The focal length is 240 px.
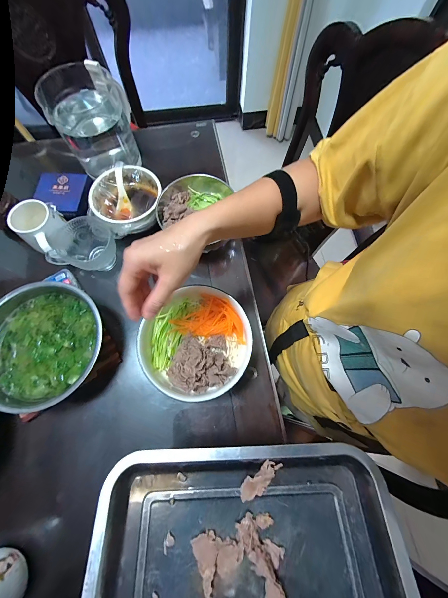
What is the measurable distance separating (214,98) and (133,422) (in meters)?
2.505

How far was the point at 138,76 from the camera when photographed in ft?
6.846

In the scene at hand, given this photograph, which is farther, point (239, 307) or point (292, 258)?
point (292, 258)

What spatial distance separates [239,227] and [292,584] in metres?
0.371

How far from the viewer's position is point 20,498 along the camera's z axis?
421mm

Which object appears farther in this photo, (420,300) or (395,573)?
(395,573)

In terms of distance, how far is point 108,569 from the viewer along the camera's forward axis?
23.1 cm

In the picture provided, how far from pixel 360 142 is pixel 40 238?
0.563 metres

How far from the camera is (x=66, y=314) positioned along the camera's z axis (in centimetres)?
45.5

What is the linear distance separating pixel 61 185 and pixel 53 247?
18.1 cm

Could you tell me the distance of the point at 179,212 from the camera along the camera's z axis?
500 mm

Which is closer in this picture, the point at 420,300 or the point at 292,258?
the point at 420,300

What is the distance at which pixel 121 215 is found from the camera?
0.507 meters

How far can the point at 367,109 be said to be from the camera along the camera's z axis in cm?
23.6

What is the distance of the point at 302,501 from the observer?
25.8 centimetres

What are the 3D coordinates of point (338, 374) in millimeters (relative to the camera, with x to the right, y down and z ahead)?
(165, 108, 339)

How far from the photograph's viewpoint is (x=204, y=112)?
1861 millimetres

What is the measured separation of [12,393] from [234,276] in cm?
47.0

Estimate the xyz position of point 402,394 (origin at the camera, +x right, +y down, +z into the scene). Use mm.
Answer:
(199, 106, 263)

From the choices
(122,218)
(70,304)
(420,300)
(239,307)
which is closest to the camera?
(420,300)

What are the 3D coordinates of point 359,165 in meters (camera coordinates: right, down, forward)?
(0.130, -0.128, 0.226)

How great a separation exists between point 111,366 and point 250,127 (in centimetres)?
209.6

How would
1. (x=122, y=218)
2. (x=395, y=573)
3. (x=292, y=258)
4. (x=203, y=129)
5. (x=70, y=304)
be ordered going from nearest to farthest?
1. (x=395, y=573)
2. (x=70, y=304)
3. (x=122, y=218)
4. (x=203, y=129)
5. (x=292, y=258)
